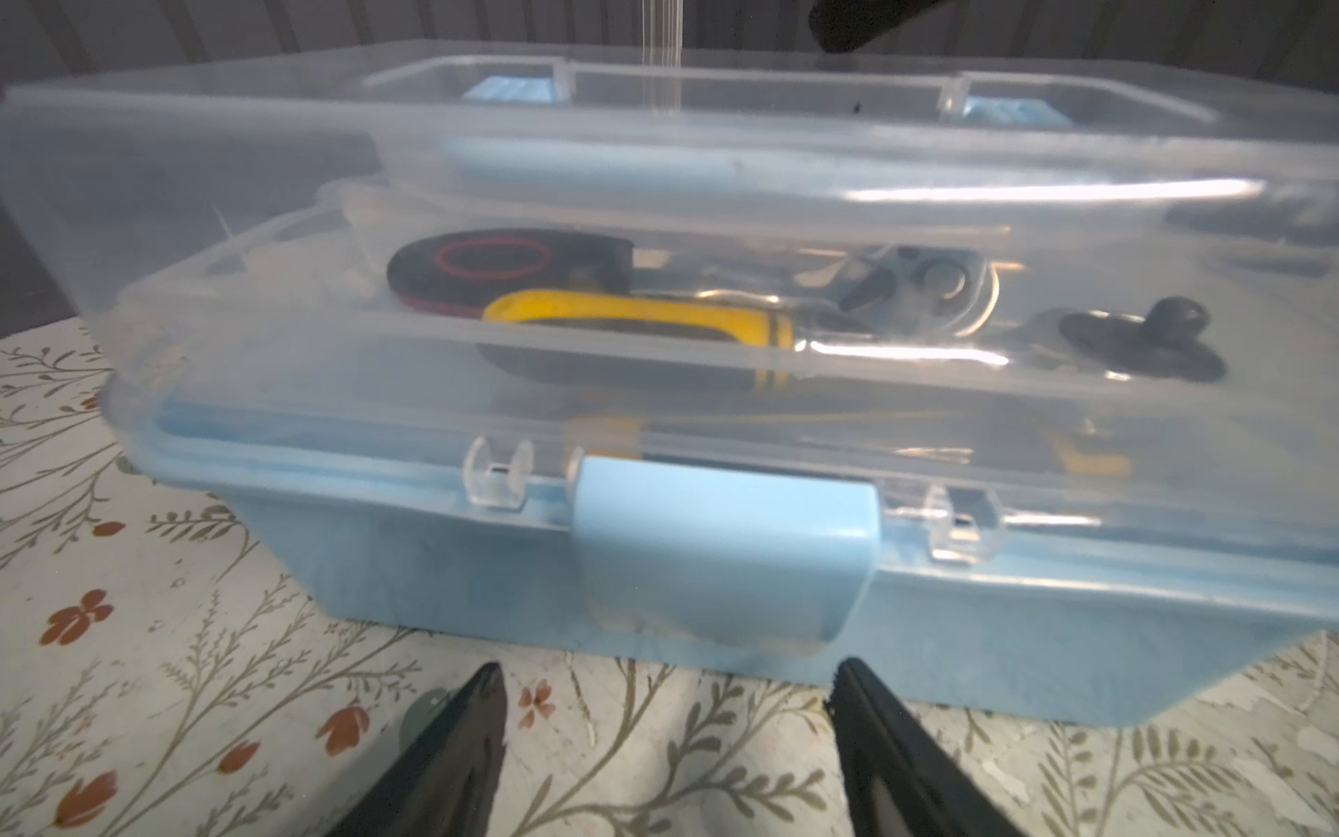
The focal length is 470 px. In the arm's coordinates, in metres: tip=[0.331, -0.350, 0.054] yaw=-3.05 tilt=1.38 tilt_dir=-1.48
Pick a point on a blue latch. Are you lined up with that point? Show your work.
Blue latch: pixel (724, 552)
Going straight down, the gripper lands at: (668, 770)
Error right in the picture ≈ 0.009 m
Error up in the picture ≈ 0.003 m
Picture right, in the arm's axes = (cos(yaw), sin(yaw)) = (cos(-3.05), sin(-3.05)) = (-0.996, -0.091)
Picture up, in the arm's axes = (-sin(yaw), cos(yaw)) = (0.091, -0.996)
Move = error right × picture right + error up × picture up = 0.009 × (-0.996, -0.091) + 0.003 × (0.091, -0.996) = (-0.009, -0.004) m
New position = tip + move = (0.331, -0.350) + (-0.009, -0.004) = (0.322, -0.354) m
Distance to move = √((-0.009)² + (-0.004)²) = 0.010 m
Lined up (within 0.02 m)? 0.010 < 0.02, so yes
